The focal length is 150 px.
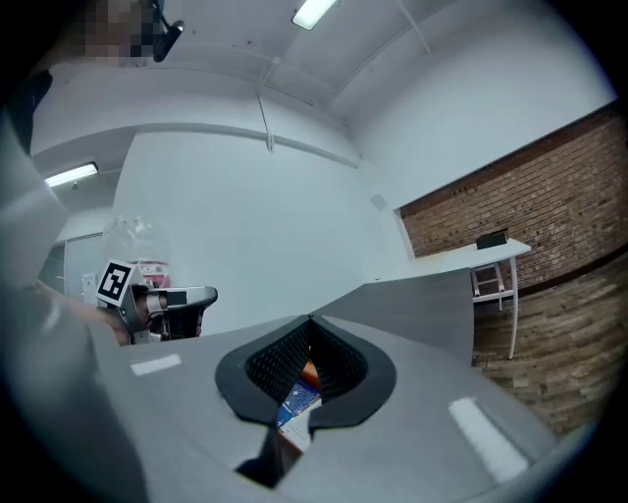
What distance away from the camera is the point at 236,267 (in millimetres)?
701

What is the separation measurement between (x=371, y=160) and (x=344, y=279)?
5.310ft

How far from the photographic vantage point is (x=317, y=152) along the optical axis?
1.352m

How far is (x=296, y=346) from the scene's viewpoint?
0.291 feet

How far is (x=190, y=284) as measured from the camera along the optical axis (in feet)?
1.826

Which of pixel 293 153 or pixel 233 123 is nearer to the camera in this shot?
pixel 233 123

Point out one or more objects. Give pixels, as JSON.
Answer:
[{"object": "blue packet", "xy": [297, 399]}]

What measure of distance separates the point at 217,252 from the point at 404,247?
70.75 inches

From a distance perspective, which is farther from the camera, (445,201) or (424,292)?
(445,201)

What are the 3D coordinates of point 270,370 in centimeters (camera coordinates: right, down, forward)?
(-2.3, 6.8, 6.5)

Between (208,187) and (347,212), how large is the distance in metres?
1.116

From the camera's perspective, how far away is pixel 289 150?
115.6cm

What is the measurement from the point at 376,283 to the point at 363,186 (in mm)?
1203

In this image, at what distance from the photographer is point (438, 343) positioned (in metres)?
0.259

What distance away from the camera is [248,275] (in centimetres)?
72.5

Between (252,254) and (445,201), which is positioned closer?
(252,254)

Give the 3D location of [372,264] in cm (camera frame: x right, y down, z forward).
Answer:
(55.9, 17.8, 133.9)

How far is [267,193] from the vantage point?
0.918 metres
